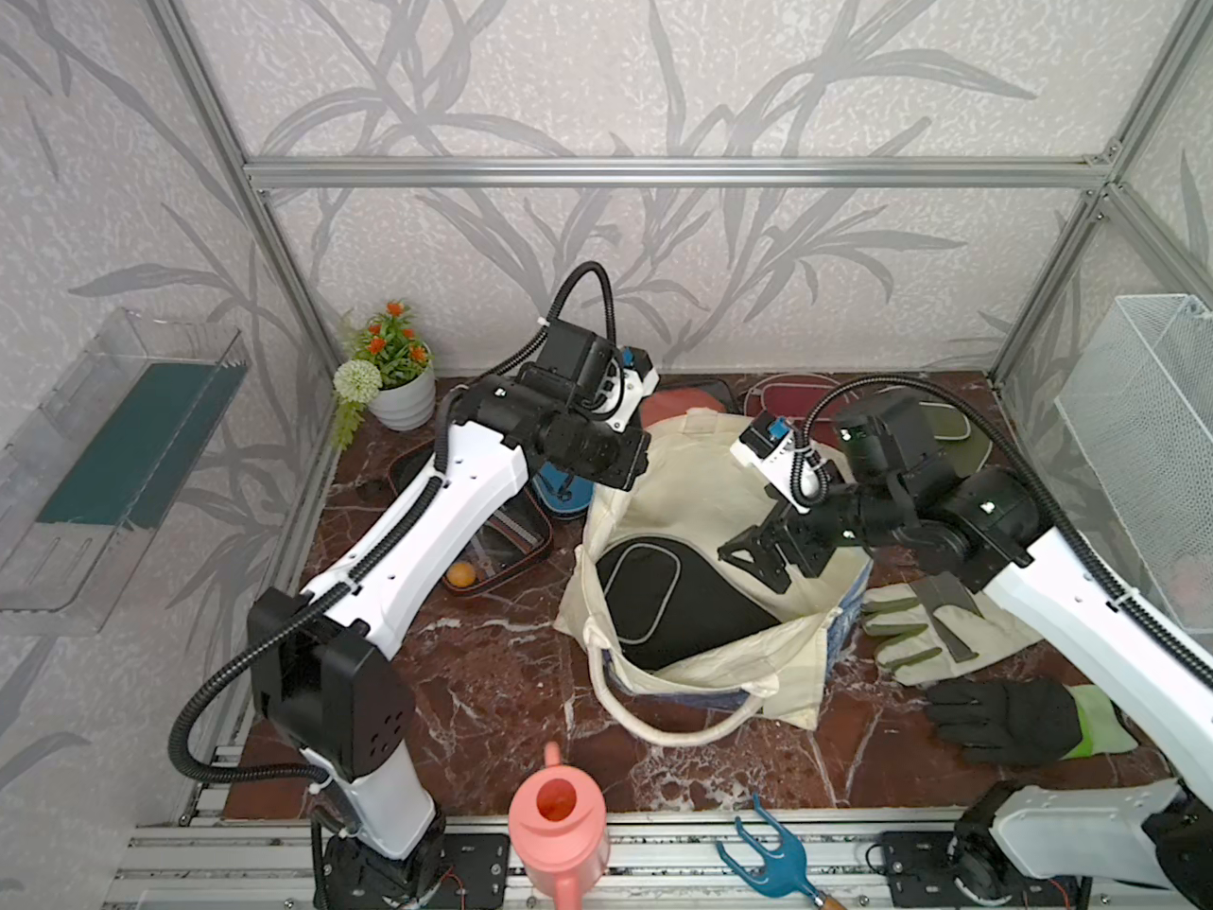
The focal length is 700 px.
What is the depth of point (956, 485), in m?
0.550
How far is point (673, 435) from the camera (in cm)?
82.1
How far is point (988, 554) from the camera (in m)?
0.475
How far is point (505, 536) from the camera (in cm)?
99.6
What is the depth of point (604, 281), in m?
0.714
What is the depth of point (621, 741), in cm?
84.6
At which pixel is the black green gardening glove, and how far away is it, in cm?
(997, 722), 83.9 cm
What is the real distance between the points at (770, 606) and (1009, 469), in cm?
47.6
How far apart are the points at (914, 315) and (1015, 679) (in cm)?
59.9
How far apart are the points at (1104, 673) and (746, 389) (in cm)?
78.2
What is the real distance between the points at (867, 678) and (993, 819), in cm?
25.7
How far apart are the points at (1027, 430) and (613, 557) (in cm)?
77.2
